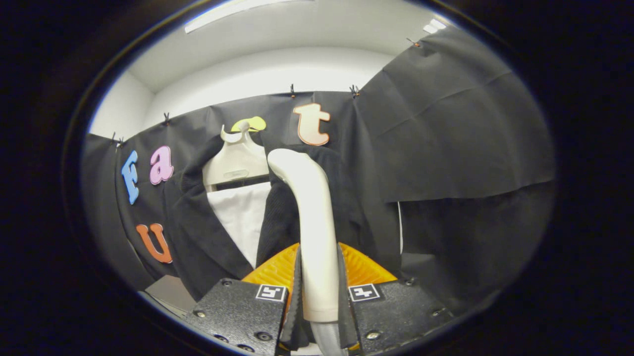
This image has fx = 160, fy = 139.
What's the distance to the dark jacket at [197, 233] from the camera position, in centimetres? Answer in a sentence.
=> The range from the camera to the dark jacket at [197, 233] is 18.4 centimetres.
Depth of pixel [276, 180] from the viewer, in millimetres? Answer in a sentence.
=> The estimated depth of pixel [276, 180] from the camera is 237 millimetres.
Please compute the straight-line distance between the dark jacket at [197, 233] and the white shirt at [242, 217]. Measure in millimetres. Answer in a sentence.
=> The real-world distance between the dark jacket at [197, 233] and the white shirt at [242, 217] is approximately 90 millimetres.
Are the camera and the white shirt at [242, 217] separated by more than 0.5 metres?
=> no
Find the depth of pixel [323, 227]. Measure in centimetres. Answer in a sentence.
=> Seen from the camera, pixel [323, 227] lies at a depth of 12.0 centimetres.
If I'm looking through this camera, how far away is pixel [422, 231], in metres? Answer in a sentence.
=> From the viewpoint of this photo, pixel [422, 231] is 0.652 metres away.
